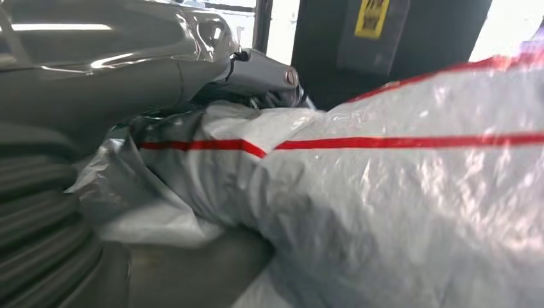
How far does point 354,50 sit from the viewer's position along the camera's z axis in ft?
0.79

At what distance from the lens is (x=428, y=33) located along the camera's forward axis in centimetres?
20.9

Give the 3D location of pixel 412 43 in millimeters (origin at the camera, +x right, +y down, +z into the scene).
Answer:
(110, -89, 216)

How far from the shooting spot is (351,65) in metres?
0.25

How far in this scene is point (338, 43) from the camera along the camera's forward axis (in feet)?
0.81

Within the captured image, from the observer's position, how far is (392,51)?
0.740 ft

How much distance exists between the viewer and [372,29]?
0.23m

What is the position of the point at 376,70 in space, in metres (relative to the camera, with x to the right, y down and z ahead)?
(0.088, -0.074, 0.236)

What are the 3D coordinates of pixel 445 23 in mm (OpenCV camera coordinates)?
(127, -98, 202)

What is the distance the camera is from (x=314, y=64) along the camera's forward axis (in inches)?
10.38

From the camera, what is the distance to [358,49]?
0.24 metres

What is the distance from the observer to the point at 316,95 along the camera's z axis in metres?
0.27
